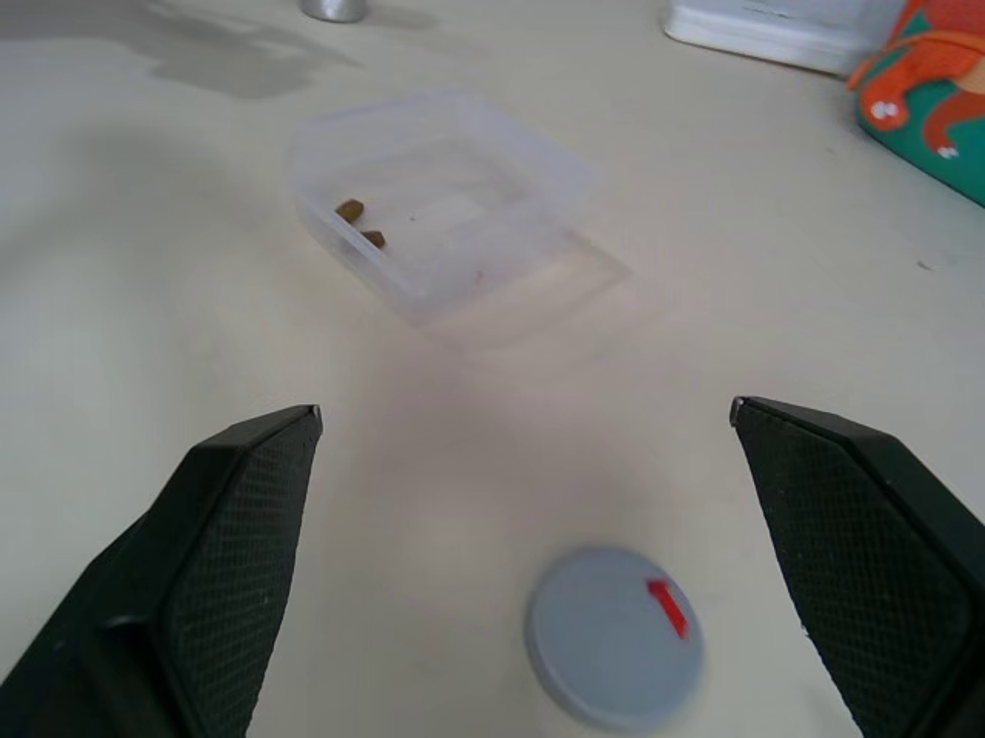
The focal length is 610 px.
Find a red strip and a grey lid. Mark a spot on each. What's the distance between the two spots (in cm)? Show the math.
Red strip: pixel (657, 588), depth ≈ 18.2 cm
Grey lid: pixel (613, 634), depth ≈ 17.5 cm
Offset in the image plane ≈ 1.8 cm
Depth offset = 18.2 - 17.5 = 0.7 cm
Total distance = sqrt(offset in the image plane^2 + depth offset^2) = sqrt(1.8^2 + 0.7^2) = 1.9 cm
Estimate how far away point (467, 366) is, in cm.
25.2
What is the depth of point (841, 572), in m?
0.074
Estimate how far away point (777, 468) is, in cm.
9.0
